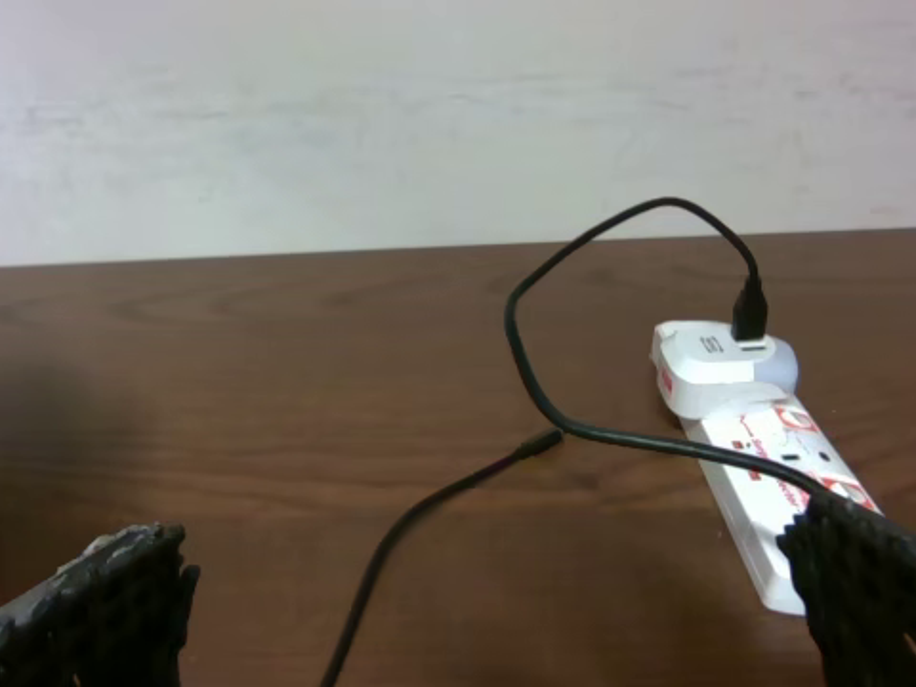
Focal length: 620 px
I'd like the distance from the camera to the white adapter at (726,378). (Unit: cm) Answer in JSON. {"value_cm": 32.8}
gripper has to go left to reach the white adapter at (726,378)? Answer in JSON. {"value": false}
